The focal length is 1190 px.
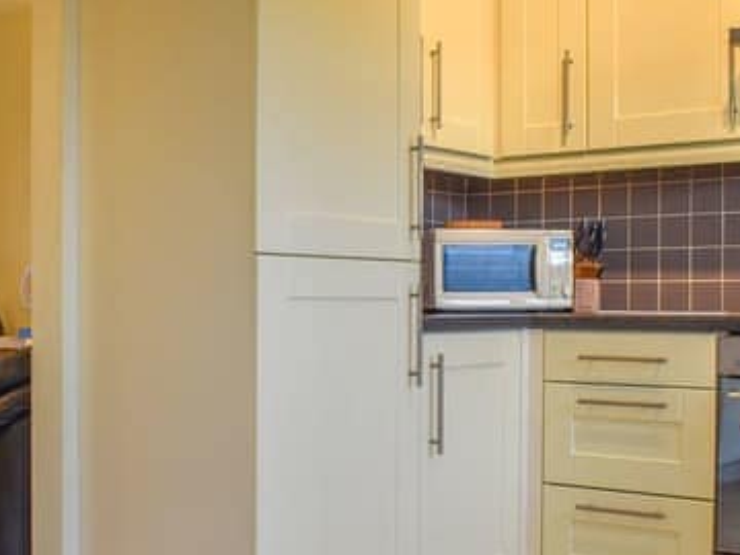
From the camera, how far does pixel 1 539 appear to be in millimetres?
3130

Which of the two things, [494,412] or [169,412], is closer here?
[169,412]

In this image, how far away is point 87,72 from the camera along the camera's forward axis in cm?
299

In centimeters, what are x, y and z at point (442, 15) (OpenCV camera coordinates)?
(23, -83, 381)

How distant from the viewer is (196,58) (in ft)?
8.99

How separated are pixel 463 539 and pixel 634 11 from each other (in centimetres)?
172

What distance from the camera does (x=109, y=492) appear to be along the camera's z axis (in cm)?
291

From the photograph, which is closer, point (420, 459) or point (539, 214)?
point (420, 459)

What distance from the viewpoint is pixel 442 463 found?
322 centimetres

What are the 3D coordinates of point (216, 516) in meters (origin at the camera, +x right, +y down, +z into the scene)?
(-0.35, 0.54, 2.68)

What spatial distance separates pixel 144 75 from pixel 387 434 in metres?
1.06

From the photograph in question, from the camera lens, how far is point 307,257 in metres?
2.74

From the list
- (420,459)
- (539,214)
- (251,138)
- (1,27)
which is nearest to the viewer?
(251,138)

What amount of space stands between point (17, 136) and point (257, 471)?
436 cm

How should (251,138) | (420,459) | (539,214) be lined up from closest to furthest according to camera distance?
1. (251,138)
2. (420,459)
3. (539,214)

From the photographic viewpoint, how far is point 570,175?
4206 millimetres

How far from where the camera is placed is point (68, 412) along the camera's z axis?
9.76 feet

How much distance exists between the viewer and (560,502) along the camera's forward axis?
138 inches

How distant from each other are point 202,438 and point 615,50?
6.34ft

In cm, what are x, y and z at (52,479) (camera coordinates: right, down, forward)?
(-80, 51, 297)

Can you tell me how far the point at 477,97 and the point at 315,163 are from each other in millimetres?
1341

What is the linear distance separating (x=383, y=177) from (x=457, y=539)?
1.03 meters

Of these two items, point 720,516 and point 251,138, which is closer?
point 251,138
